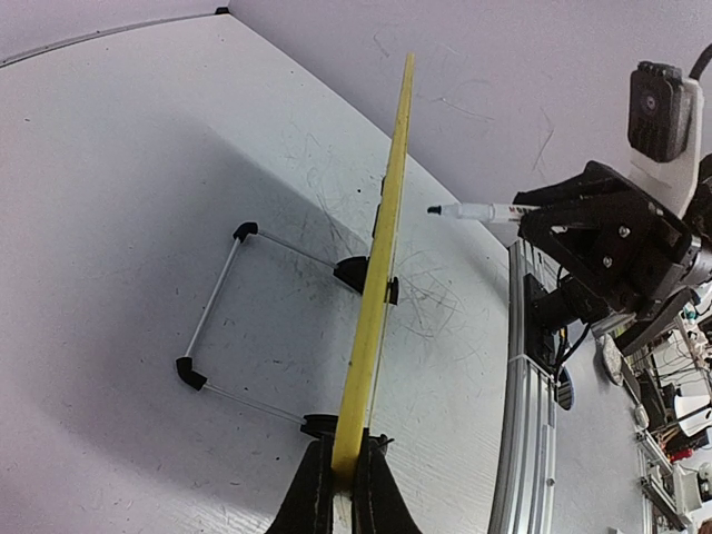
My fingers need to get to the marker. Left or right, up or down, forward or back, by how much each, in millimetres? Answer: 77 millimeters to the right, 29 millimeters up, 116 millimeters forward
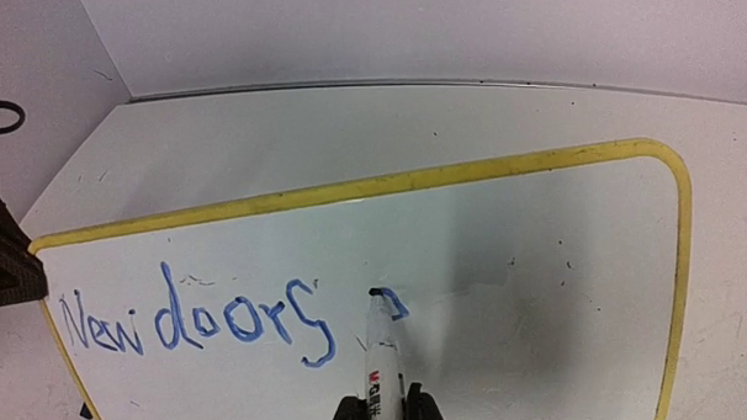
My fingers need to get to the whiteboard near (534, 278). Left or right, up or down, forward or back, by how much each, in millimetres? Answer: 48 millimeters to the right, 5 millimeters up, 48 millimeters forward
